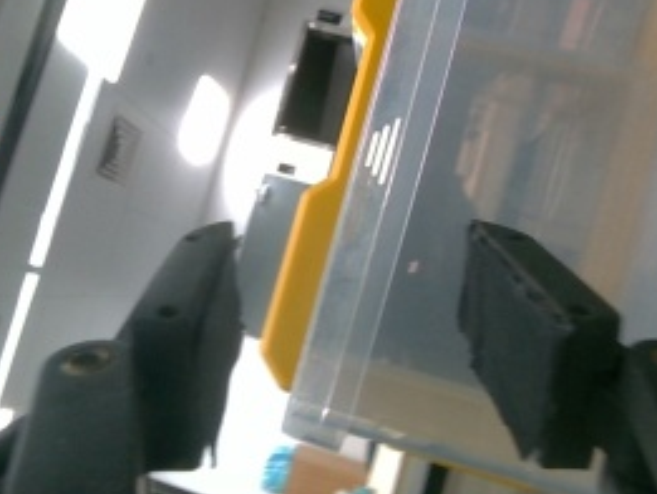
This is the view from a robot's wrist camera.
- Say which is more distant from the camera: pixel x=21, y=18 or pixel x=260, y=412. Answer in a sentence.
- Of pixel x=21, y=18 and pixel x=260, y=412, the one sitting further away is pixel x=260, y=412.
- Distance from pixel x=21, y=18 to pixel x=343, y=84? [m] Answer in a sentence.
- The real-world distance between pixel x=343, y=84 and pixel x=21, y=18 is approximately 1.85 m.
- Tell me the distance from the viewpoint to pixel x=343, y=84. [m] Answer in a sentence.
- From where the picture was taken, pixel x=343, y=84 is about 3.29 m away.
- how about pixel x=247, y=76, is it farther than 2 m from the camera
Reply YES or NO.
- YES
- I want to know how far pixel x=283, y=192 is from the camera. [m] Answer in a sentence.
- Relative to the camera, pixel x=283, y=192 sits at a depth of 3.39 m.
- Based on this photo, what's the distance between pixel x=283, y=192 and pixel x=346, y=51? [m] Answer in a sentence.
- The vector from pixel x=283, y=192 to pixel x=346, y=51 has a length of 0.94 m.
